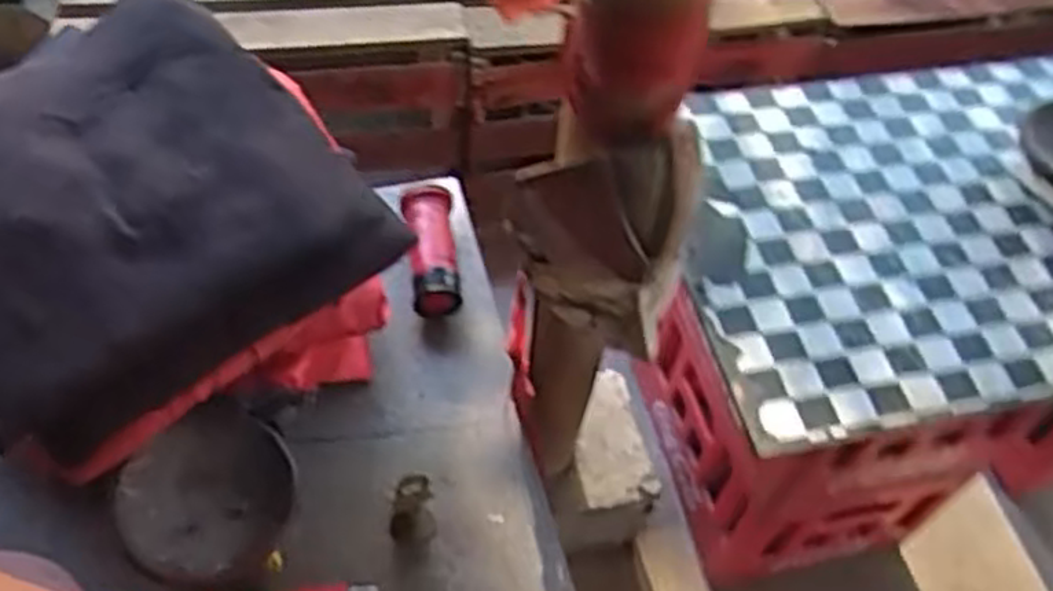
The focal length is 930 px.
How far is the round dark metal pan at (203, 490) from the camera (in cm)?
86.8
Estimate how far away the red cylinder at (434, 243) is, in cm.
108.7
